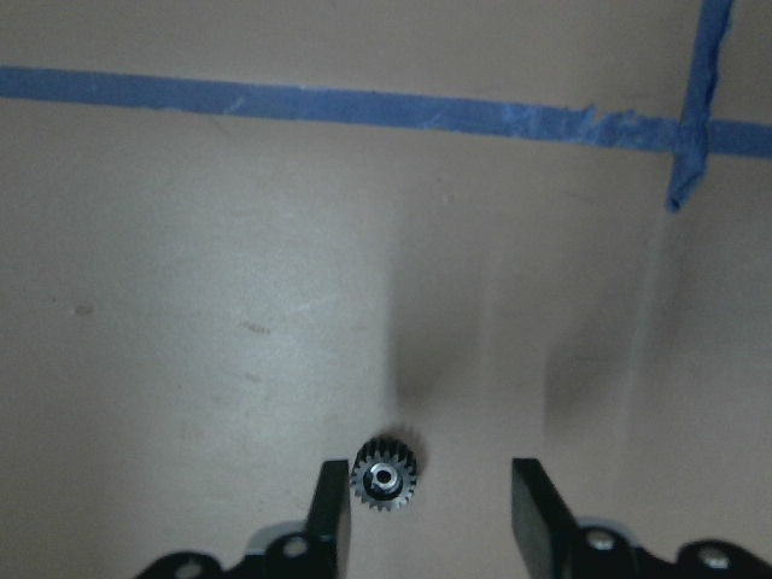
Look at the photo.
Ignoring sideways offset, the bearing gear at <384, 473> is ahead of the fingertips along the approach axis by 3 cm.
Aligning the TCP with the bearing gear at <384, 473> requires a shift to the left.
